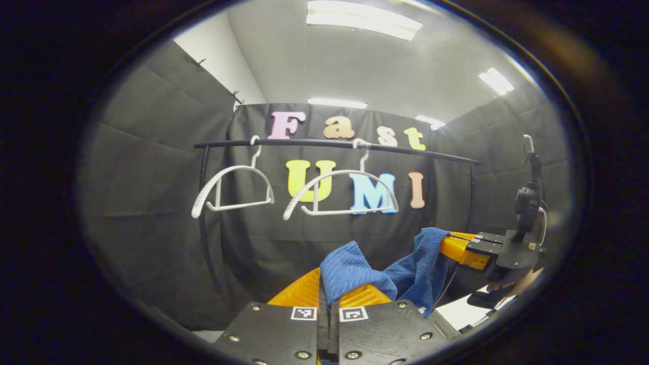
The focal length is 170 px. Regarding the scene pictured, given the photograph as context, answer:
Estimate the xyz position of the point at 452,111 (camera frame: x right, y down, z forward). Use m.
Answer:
(2.340, -1.517, 1.991)

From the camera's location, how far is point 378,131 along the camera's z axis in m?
1.088

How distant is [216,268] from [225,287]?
0.669ft

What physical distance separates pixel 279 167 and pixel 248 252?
0.675 meters

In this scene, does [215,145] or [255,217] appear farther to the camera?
[255,217]

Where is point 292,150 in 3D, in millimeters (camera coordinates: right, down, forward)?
(-227, -267, 1095)

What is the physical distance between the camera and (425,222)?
1022 millimetres

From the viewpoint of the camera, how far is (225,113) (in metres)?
1.067

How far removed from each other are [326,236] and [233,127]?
120.4cm

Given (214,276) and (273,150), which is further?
(273,150)

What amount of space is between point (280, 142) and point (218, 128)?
100.7cm

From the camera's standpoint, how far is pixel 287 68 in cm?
197.6

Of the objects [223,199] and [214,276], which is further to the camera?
[223,199]

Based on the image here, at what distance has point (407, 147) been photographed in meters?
1.032

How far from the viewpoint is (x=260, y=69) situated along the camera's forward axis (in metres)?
1.960

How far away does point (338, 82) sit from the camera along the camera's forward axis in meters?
2.350

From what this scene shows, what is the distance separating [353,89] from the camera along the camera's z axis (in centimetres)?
248.3
